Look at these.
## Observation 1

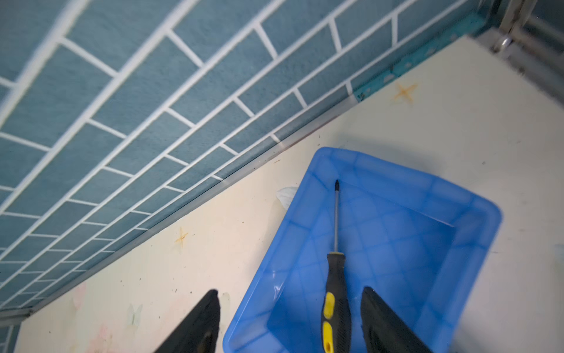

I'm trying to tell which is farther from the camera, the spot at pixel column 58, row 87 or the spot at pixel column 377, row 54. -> The spot at pixel column 377, row 54.
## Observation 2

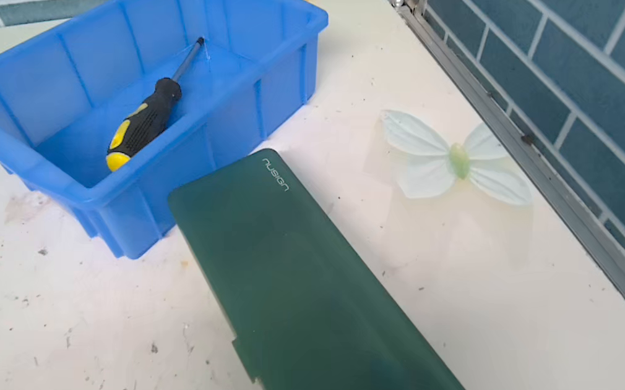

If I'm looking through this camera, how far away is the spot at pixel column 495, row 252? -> Roughly 25.0 cm.
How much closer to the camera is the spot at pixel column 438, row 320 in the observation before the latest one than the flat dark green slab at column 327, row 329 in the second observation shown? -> 7.2 cm.
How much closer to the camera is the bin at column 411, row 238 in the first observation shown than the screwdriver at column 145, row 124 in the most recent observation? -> 8.6 cm.
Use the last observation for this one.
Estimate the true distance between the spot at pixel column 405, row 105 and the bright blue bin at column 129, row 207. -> Roughly 21.7 cm.
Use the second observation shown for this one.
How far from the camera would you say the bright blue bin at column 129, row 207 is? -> Roughly 21.7 cm.
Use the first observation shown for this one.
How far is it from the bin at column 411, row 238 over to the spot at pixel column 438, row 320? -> Roughly 7.2 cm.
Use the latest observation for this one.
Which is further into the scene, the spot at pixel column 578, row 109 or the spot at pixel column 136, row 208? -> The spot at pixel column 578, row 109.
